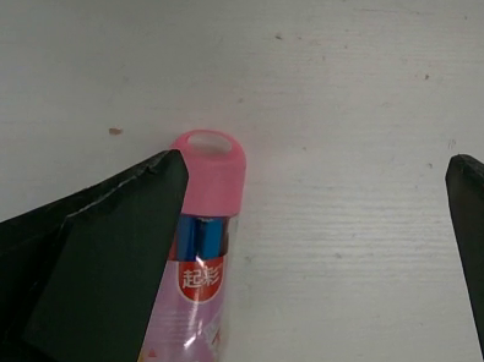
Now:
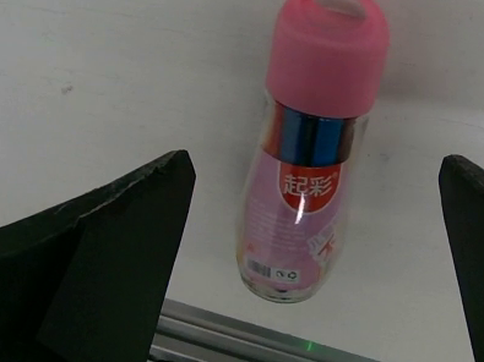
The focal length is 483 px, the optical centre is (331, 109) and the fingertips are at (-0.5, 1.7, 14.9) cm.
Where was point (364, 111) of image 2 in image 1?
[237, 211]
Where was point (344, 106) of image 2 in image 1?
[225, 206]
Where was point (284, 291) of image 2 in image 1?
out of view
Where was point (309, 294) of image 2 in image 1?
out of view
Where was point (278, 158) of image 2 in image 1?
[177, 259]
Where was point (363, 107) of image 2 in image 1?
[236, 207]
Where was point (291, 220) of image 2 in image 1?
[189, 312]
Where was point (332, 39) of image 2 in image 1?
[213, 160]
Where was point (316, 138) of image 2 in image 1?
[206, 236]
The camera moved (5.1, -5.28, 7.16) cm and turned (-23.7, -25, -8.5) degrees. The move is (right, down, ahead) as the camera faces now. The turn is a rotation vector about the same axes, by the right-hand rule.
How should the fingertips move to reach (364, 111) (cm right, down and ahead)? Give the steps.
Match in image 1: (237, 211)
Lens distortion: small
With the camera's turn undone = (237, 211) rotated by (23.7, 25, 8.5) degrees = (455, 7)
Disparity in y = 7 - 111 = -104 px
Pixels from centre = 7 - 109 = -102 px
Depth = (focal length * move down - pixels from centre * move ahead) / disparity = (483 * (-5.28) - (-102) * 7.16) / (-104) = (-2550.24 - (-730.32)) / (-104) = -1819.92 / (-104) = 17.5 cm
Right of the camera = (x - centre x) * depth / focal length = (364 - 331) * 17.5 / 483 = 1.2 cm
Down from the camera = (y - centre y) * depth / focal length = (111 - 109) * 17.5 / 483 = 0.1 cm
From the fingertips = (right, down, depth) - fingertips = (1.2, 0.1, 17.5) - (-0.5, 1.7, 14.9) = (1.7, -1.6, 2.6) cm
Would closing now pinch that exact spot? no
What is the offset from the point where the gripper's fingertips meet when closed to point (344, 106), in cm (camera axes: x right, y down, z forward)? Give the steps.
Match in image 1: (225, 206)
Lens distortion: small
With the camera's turn undone = (225, 206) rotated by (23.7, 25, 8.5) degrees = (444, 0)
Disparity in y = 0 - 106 = -106 px
Pixels from centre = 0 - 109 = -109 px
Depth = (focal length * move down - pixels from centre * move ahead) / disparity = (483 * (-5.28) - (-109) * 7.16) / (-106) = (-2550.24 - (-780.44)) / (-106) = -1769.8 / (-106) = 16.7 cm
Right of the camera = (x - centre x) * depth / focal length = (344 - 331) * 16.7 / 483 = 0.4 cm
Down from the camera = (y - centre y) * depth / focal length = (106 - 109) * 16.7 / 483 = -0.1 cm
From the fingertips = (right, down, depth) - fingertips = (0.4, -0.1, 16.7) - (-0.5, 1.7, 14.9) = (0.9, -1.8, 1.8) cm
Would closing now pinch that exact spot? no
